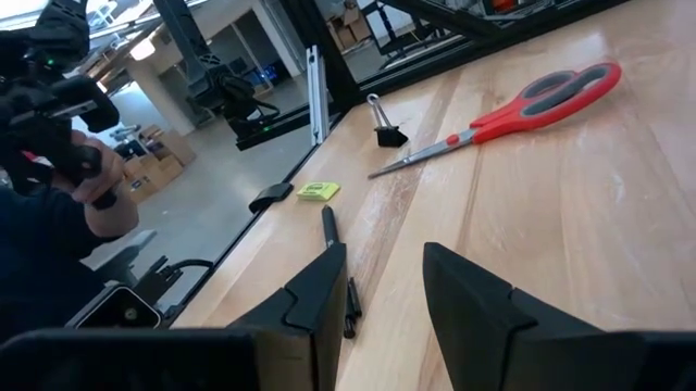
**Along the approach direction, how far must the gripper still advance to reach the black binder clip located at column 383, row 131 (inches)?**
Along where the gripper points, the separation between its tips and the black binder clip located at column 383, row 131 is 10.2 in.

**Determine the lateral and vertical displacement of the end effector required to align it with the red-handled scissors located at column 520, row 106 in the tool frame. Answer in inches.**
Aligning the claw with the red-handled scissors located at column 520, row 106 in the gripper's frame takes 4.7 in right and 1.1 in up.

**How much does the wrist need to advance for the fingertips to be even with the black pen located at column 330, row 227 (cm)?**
Along the gripper's pointing direction, the black pen located at column 330, row 227 lies ahead of the fingertips by 14.8 cm.

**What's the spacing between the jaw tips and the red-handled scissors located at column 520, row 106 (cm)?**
The Euclidean distance from the gripper fingertips to the red-handled scissors located at column 520, row 106 is 21.4 cm.

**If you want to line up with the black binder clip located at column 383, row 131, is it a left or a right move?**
To grasp the black binder clip located at column 383, row 131, the jaws have to slide right.

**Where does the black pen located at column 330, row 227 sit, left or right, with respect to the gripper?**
The black pen located at column 330, row 227 is positioned to the gripper's left.

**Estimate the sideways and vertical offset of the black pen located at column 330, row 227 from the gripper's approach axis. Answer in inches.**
To center the black pen located at column 330, row 227 on the tool axis, the gripper moves 1.0 in left and 2.4 in down.

